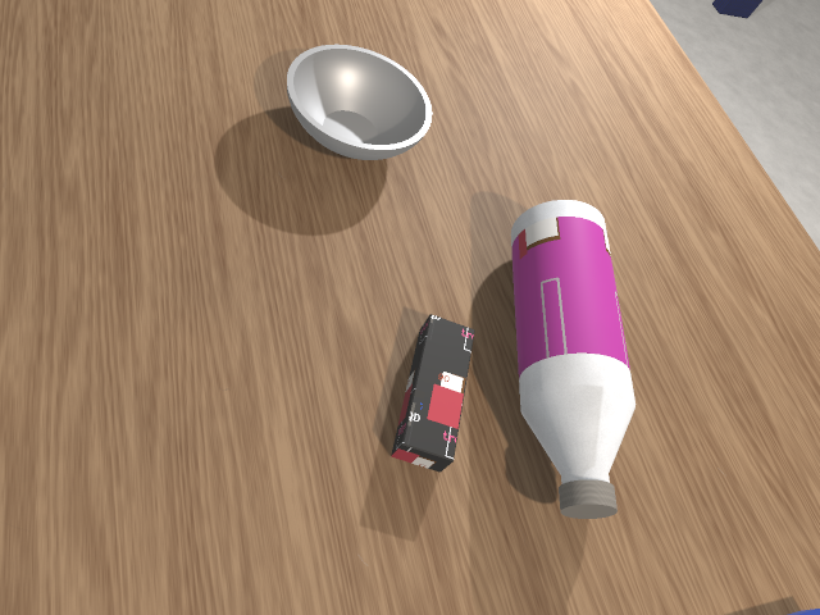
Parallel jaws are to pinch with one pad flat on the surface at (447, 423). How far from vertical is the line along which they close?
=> 0 degrees
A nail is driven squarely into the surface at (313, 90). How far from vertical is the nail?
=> 45 degrees
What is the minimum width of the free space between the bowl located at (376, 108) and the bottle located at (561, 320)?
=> 9 centimetres
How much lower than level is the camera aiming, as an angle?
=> 53 degrees
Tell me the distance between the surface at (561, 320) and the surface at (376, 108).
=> 24 centimetres
